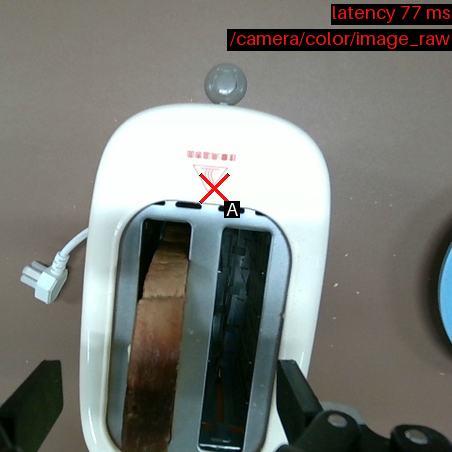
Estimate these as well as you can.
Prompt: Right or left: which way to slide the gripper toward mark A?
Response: Hmm, right.

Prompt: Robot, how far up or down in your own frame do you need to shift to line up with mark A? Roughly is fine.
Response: 8 cm up.

